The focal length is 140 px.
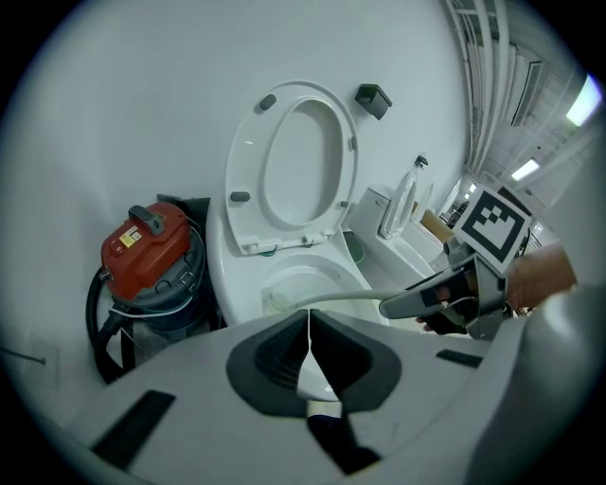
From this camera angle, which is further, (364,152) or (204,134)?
(364,152)

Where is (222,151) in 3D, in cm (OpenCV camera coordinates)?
(-32.0, -33.8, 44.2)

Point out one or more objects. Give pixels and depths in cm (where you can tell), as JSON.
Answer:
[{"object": "white toilet bowl", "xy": [237, 283], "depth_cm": 27.9}, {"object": "red vacuum cleaner", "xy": [146, 241]}, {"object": "pale green toilet brush", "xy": [349, 295], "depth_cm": 21.3}]

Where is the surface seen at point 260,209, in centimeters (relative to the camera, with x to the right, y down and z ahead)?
(-10.0, -6.7, 30.1)

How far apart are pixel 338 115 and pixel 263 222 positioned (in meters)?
0.332

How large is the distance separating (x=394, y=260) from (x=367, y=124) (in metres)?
0.829

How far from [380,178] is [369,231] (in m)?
0.566

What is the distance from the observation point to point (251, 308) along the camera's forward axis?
26.0cm

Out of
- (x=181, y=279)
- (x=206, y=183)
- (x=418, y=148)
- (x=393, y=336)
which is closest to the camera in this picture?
(x=393, y=336)

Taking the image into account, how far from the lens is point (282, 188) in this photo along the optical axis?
1.077ft

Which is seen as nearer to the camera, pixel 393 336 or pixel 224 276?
pixel 393 336

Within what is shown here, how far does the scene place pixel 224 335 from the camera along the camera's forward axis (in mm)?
64

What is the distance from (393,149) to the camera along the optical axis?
0.927 metres

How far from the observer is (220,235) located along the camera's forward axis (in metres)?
0.265

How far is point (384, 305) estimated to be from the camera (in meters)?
0.157

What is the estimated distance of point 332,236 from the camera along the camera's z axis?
0.518m

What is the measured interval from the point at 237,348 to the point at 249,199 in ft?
0.884

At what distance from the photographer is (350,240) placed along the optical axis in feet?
2.986
